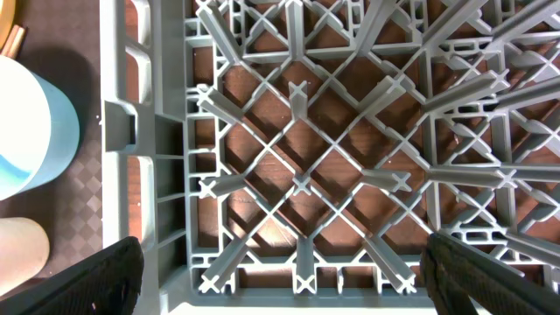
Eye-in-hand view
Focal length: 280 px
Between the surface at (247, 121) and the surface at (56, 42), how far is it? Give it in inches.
Around 8.0 inches, point to point.

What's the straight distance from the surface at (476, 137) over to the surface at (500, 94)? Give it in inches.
The distance is about 1.5 inches.

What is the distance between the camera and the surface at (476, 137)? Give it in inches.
It's roughly 8.5 inches from the lens.

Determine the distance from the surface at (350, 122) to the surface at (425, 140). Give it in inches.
Around 2.4 inches, point to point.

